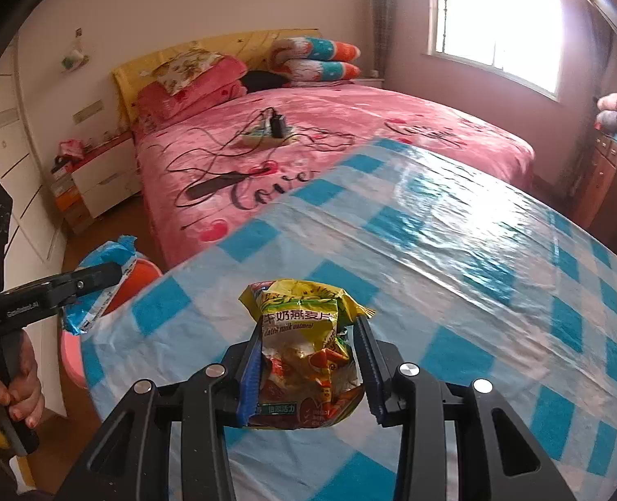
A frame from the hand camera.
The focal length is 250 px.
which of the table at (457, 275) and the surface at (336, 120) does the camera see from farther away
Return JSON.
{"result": "surface at (336, 120)"}
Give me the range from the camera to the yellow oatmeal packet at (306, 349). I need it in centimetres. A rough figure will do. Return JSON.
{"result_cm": 9}
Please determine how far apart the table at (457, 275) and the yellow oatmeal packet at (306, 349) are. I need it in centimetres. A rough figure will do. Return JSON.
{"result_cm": 17}
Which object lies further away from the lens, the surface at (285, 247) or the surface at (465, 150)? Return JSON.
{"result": "surface at (465, 150)"}
